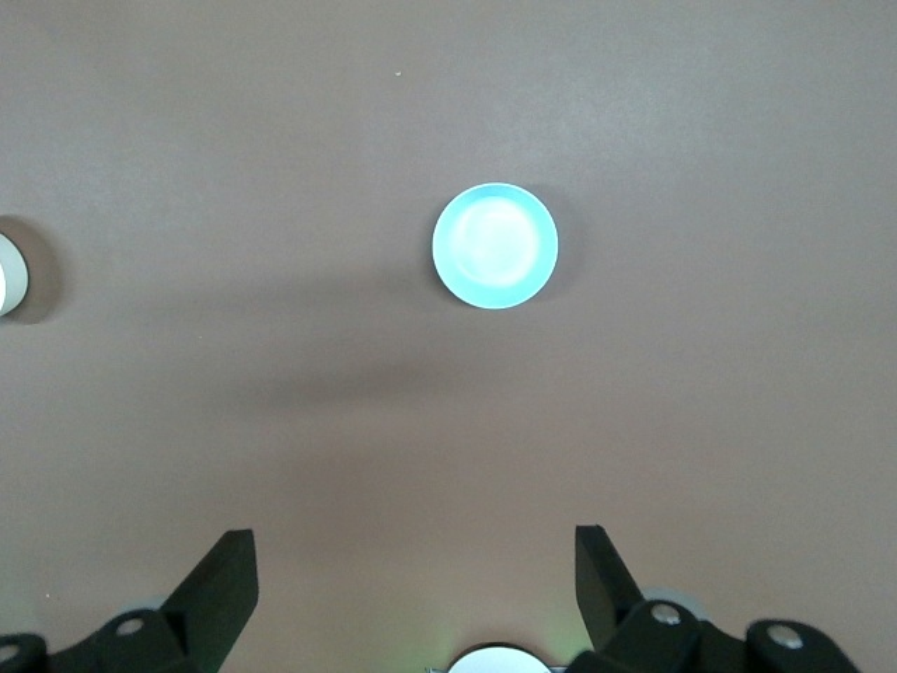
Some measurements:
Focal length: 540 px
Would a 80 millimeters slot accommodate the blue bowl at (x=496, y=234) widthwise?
no
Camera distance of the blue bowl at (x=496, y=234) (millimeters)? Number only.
553
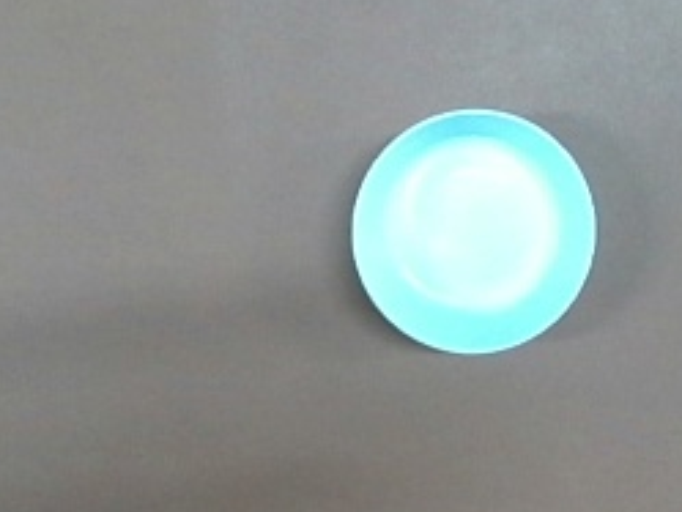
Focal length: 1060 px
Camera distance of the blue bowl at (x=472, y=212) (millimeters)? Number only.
558
